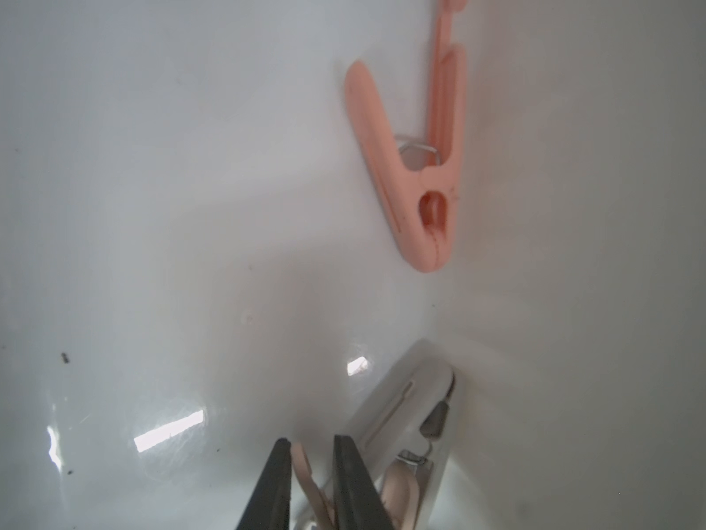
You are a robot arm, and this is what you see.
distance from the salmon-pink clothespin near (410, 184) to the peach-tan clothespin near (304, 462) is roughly nine centimetres
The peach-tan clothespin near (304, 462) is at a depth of ten centimetres.
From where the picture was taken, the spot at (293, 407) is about ten centimetres away.
